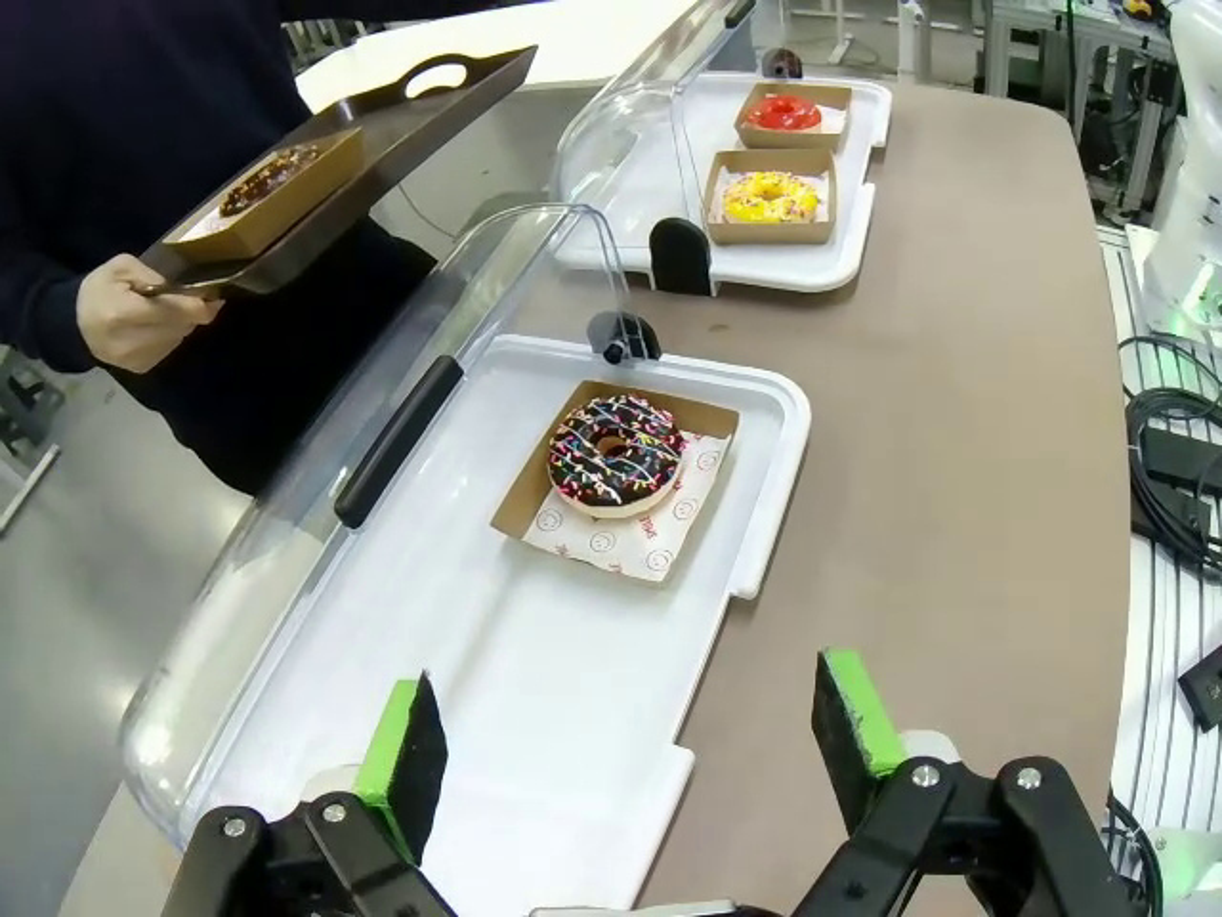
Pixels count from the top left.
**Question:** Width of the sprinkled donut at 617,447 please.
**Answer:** 9.1 cm

